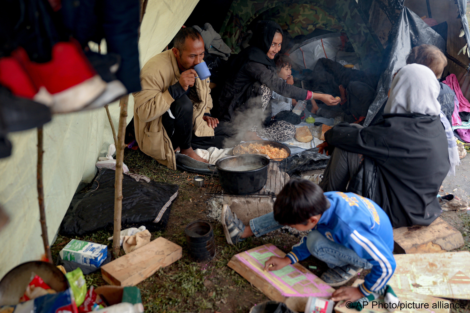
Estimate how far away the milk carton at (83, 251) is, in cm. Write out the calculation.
Opposite edges: (62, 248), (106, 257)
Actual size parallel to the image plane ≈ 30.4 cm
Size in the image = sqrt((106 - 62)^2 + (257 - 248)^2) = 45 px
Focal length ≈ 290 px
Distance from the camera = focal length * actual size / size in the image = 290 * 30.4 / 45 = 195.9 cm
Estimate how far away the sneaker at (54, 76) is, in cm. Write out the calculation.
Opposite edges: (8, 86), (106, 86)
Actual size parallel to the image plane ≈ 27.7 cm
Size in the image = 106 - 8 = 98 px
Distance from the camera = focal length * actual size / size in the image = 290 * 27.7 / 98 = 82.0 cm
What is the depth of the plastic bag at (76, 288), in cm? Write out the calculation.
Opposite edges: (68, 271), (81, 304)
Actual size parallel to the image plane ≈ 16.5 cm
Size in the image = sqrt((81 - 68)^2 + (304 - 271)^2) = 35 px
Distance from the camera = focal length * actual size / size in the image = 290 * 16.5 / 35 = 136.7 cm
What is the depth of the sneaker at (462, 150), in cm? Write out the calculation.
Opposite edges: (459, 143), (462, 158)
Actual size parallel to the image plane ≈ 18.8 cm
Size in the image = sqrt((462 - 459)^2 + (158 - 143)^2) = 15 px
Distance from the camera = focal length * actual size / size in the image = 290 * 18.8 / 15 = 363.5 cm
